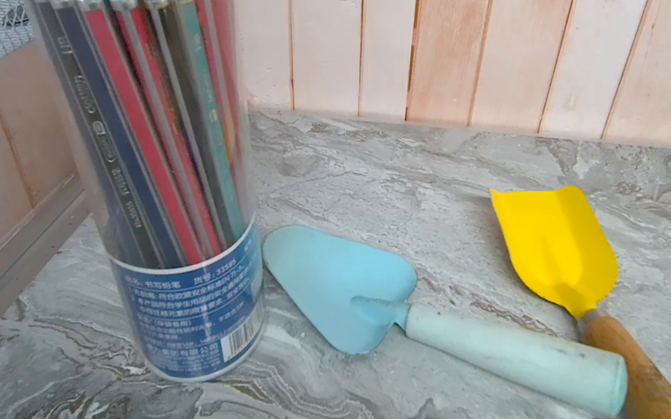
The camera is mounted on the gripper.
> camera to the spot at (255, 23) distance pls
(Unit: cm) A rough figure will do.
From where the picture was taken, the spot at (255, 23) is about 44 centimeters away.
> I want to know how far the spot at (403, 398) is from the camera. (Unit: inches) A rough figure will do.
The spot at (403, 398) sits 9 inches from the camera.
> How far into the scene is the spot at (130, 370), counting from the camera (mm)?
From the viewpoint of this photo, the spot at (130, 370) is 244 millimeters away.
